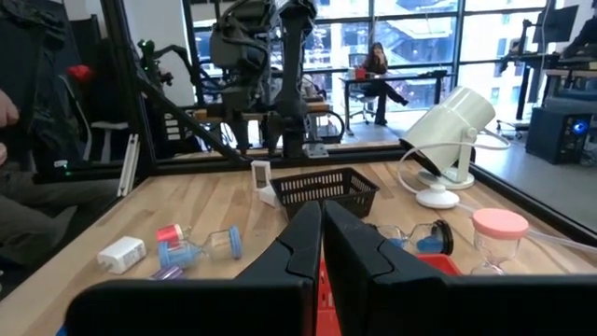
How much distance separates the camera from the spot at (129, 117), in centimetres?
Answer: Its depth is about 69.6 cm.
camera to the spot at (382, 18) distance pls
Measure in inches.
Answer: Depth: 155.5 in.
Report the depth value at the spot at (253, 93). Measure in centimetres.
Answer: 49.7 cm from the camera.
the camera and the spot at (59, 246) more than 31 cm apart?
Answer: yes
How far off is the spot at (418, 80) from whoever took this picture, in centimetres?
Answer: 379.8 cm or so.
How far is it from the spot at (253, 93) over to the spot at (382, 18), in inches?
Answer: Roughly 160.5 in.
